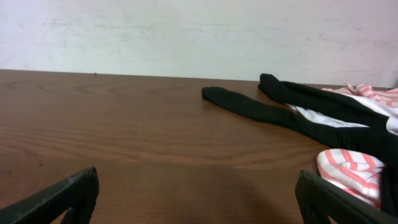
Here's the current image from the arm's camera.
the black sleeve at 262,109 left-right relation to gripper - right
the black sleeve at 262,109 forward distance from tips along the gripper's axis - 13 in
